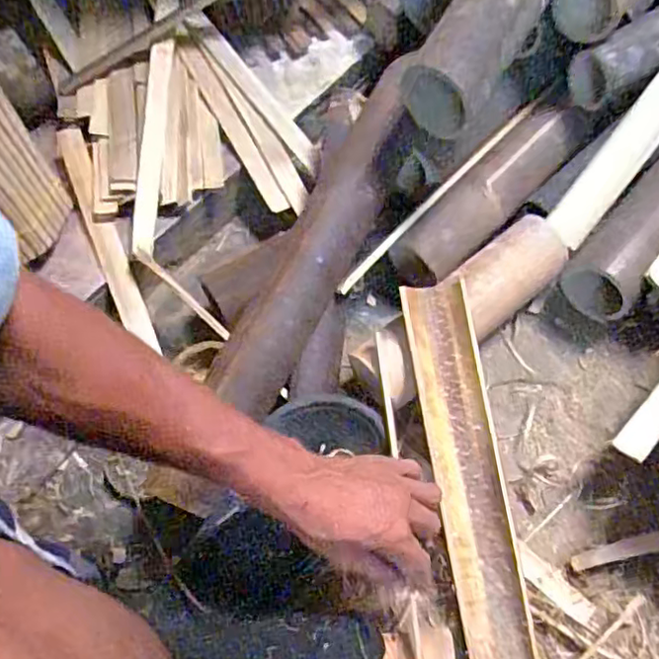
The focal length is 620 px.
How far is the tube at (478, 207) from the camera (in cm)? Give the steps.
Opposite edges: (400, 280), (580, 111)
Real size ~ 25.9 cm
Apparent size = sqrt((580 - 400)**2 + (280 - 111)**2) = 247 px
Distance = focal length * real size / apparent size = 620 * 25.9 / 247 = 65.0 cm
